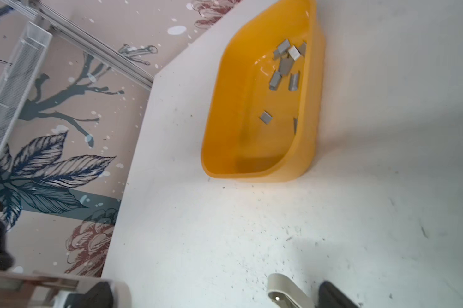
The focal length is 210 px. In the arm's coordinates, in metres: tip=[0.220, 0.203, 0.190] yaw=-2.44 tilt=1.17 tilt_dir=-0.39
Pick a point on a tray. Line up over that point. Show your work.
Tray: pixel (227, 116)
Spot straight below the gripper: (350, 291)
Offset right in the picture ≈ -0.110 m
Offset up in the picture ≈ 0.250 m
Picture right, in the arm's axes = (cos(yaw), sin(yaw)) = (cos(-2.44), sin(-2.44)) = (-0.764, -0.645)
Picture up, in the arm's axes = (-sin(yaw), cos(yaw)) = (0.645, -0.764)
Move = offset right * picture right + offset up * picture up = -0.110 * (-0.764, -0.645) + 0.250 * (0.645, -0.764) = (0.245, -0.120) m
Target = tip + move = (0.220, 0.203) + (0.245, -0.120) = (0.465, 0.083) m
Distance to move = sqrt(0.245^2 + (-0.120)^2) = 0.273 m
Lined up before the move (within 0.02 m)? 0.273 >= 0.02, so no
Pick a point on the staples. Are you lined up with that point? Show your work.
Staples: pixel (284, 65)
Spot straight below the gripper: (350, 291)
Offset right in the picture ≈ -0.007 m
Offset up in the picture ≈ 0.297 m
Picture right, in the arm's axes = (cos(yaw), sin(yaw)) = (cos(-2.44), sin(-2.44)) = (-0.764, -0.645)
Picture up, in the arm's axes = (-sin(yaw), cos(yaw)) = (0.645, -0.764)
Move = offset right * picture right + offset up * picture up = -0.007 * (-0.764, -0.645) + 0.297 * (0.645, -0.764) = (0.197, -0.222) m
Target = tip + move = (0.220, 0.203) + (0.197, -0.222) = (0.417, -0.019) m
Distance to move = sqrt(0.197^2 + (-0.222)^2) = 0.297 m
Lined up (within 0.02 m)? 0.297 >= 0.02, so no
